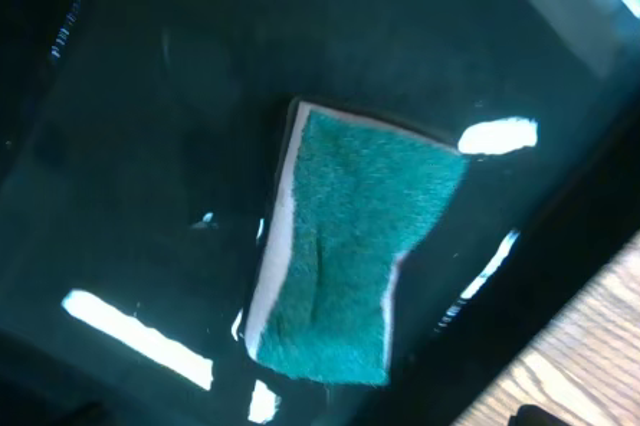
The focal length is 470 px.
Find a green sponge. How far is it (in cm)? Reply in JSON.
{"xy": [370, 177], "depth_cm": 14.0}
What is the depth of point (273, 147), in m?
0.165
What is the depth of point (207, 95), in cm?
15.7
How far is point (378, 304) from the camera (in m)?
0.156
